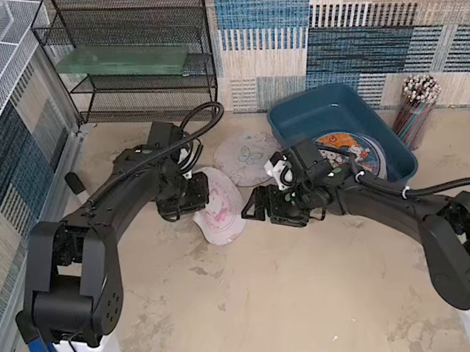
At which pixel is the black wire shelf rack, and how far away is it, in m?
(129, 57), 0.992 m
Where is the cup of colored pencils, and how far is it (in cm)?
(421, 91), 102.4 cm
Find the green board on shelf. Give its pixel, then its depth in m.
(86, 60), 0.997 m
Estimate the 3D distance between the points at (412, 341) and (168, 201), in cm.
52.8
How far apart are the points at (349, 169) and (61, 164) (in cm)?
82.0
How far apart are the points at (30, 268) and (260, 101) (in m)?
0.824
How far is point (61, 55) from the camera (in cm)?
110.2
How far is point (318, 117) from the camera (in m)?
1.211
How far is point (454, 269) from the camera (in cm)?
55.4
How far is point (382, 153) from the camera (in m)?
1.111
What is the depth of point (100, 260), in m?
0.502
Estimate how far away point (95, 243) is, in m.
0.503
